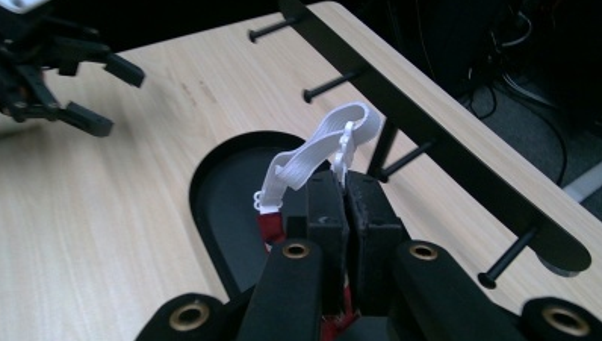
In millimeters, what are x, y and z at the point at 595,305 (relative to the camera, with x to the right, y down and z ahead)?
(293, 134, 319)

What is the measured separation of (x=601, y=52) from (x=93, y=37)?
1584 mm

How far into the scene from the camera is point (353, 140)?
0.445 feet

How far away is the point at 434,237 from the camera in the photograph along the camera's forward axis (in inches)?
13.88

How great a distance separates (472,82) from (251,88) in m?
1.372

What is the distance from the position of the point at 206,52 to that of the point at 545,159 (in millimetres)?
1431

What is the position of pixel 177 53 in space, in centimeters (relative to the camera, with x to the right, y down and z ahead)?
(-19.1, -18.1, 51.3)

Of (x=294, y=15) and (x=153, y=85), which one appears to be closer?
(x=294, y=15)

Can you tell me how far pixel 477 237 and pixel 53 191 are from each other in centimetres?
46.5

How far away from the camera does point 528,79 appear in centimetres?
161.7

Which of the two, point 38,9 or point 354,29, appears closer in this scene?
point 38,9

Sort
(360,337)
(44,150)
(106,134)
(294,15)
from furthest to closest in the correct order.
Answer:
(44,150) > (106,134) > (360,337) > (294,15)

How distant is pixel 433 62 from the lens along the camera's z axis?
146.5cm

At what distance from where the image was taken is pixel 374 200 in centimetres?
8.5

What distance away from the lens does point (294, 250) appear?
7.2 centimetres

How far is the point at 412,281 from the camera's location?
0.061 m

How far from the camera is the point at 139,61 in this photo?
496 mm

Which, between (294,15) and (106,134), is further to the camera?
(106,134)

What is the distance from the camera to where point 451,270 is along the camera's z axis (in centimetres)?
6.3

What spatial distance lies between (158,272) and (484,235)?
1.125 feet

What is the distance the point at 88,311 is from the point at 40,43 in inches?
10.04

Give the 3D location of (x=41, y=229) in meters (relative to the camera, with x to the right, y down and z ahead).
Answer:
(-0.262, 0.060, 0.334)

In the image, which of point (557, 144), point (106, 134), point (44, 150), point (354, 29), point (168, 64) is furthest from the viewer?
point (557, 144)
